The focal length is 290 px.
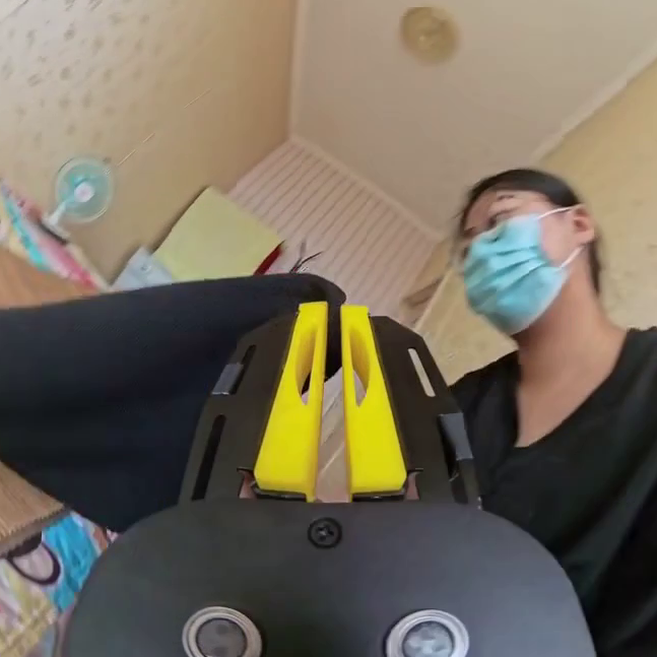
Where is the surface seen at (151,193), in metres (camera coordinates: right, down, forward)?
(-1.470, -1.083, 1.947)

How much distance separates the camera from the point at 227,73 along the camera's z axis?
1.61m

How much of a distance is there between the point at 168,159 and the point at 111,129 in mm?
643

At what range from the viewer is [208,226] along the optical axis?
2.47m

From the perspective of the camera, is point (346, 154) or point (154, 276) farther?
point (346, 154)

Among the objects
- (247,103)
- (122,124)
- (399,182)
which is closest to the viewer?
(122,124)

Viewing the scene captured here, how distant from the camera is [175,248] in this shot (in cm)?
238.2

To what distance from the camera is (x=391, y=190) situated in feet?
10.19

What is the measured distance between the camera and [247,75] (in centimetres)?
177.9

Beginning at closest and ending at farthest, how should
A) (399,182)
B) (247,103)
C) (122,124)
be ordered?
(122,124)
(247,103)
(399,182)

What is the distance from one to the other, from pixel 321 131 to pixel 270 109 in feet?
2.21

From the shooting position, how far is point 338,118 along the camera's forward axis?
2524 mm

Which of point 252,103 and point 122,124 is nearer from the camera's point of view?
point 122,124

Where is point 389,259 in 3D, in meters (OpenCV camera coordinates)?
(0.690, -0.778, 3.147)

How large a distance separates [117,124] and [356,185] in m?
2.67

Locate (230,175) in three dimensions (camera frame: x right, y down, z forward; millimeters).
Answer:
(-1071, -1621, 2707)

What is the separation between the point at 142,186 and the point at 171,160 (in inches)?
12.28

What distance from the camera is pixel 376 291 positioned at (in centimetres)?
306.7

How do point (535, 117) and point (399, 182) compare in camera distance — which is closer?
point (535, 117)

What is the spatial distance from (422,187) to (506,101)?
138.3 cm

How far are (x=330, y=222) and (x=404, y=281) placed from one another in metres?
1.07

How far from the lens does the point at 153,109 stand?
1.37 m

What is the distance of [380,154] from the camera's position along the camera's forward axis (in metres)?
2.70
